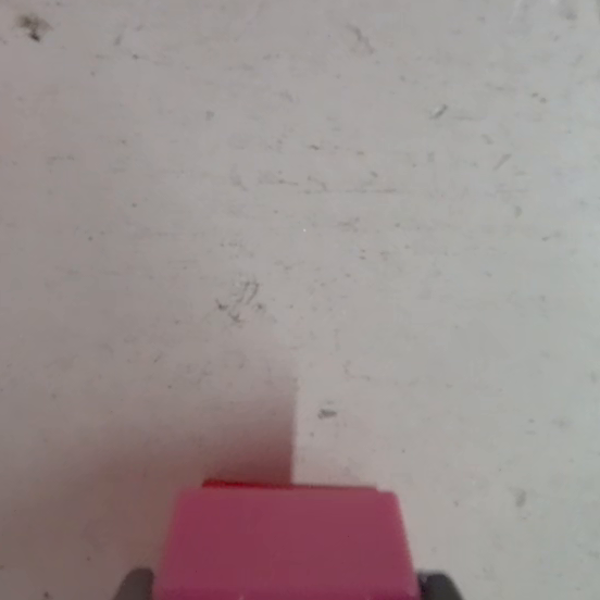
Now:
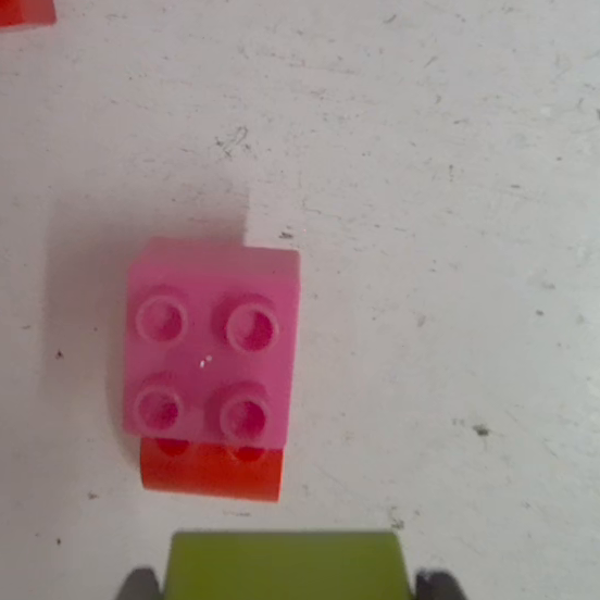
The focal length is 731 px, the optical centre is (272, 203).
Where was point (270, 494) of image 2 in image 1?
out of view
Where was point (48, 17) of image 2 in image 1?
out of view
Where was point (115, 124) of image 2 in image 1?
[78, 299]
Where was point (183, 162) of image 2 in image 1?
[176, 337]
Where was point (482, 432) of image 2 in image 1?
out of view
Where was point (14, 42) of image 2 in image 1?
out of view
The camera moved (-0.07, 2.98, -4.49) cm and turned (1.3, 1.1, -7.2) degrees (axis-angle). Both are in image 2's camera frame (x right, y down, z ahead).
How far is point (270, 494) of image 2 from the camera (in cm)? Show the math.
In image 1: out of view, so can't triangulate
Estimated depth ≈ 16.4 cm
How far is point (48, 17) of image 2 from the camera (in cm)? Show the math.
In image 1: out of view, so can't triangulate
Estimated depth ≈ 15.5 cm
